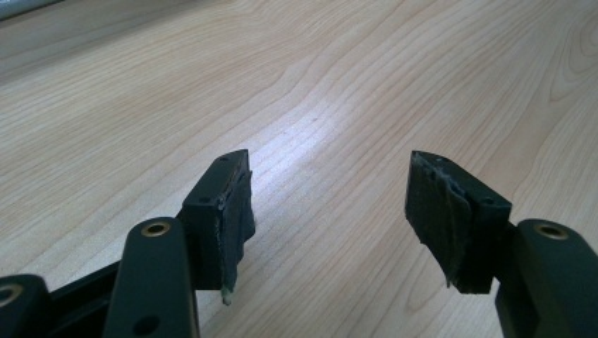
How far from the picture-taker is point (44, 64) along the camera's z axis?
151 mm

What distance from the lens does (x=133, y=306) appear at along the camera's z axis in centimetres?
4.9

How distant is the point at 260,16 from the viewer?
19.4 cm

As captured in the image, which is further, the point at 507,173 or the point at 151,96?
the point at 507,173

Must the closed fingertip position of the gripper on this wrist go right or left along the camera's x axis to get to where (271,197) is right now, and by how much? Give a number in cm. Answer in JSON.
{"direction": "left", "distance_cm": 2.3}

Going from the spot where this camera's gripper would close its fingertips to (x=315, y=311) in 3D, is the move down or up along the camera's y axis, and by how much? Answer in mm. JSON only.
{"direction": "down", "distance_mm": 52}

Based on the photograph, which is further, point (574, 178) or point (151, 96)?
point (574, 178)

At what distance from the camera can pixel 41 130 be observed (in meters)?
0.136

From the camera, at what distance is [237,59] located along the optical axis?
0.574 ft

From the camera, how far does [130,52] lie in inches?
6.43

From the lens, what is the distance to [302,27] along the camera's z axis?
0.645ft

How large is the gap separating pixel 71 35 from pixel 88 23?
0.040 ft

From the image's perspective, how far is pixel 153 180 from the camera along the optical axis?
5.32 inches

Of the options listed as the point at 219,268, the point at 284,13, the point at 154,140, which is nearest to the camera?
the point at 219,268

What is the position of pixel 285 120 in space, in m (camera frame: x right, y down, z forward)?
(-0.006, -0.025, 0.162)

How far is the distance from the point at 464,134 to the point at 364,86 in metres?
0.066

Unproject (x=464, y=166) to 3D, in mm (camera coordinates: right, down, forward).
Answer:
(94, -1, 171)

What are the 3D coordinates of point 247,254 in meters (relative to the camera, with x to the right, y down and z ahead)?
(-0.021, 0.036, 0.129)

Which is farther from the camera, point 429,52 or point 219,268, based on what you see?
point 429,52

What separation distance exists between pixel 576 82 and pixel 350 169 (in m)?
0.203

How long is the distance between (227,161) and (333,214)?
0.068m

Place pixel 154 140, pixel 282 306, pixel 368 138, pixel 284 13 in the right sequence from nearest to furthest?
pixel 282 306, pixel 154 140, pixel 368 138, pixel 284 13

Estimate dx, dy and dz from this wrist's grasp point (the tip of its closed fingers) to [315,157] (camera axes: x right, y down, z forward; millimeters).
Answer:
(-2, -12, 43)

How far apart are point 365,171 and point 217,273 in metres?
0.103

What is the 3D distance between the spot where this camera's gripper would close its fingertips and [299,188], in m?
0.036

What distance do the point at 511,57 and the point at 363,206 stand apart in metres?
0.179

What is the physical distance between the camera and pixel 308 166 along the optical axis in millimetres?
153
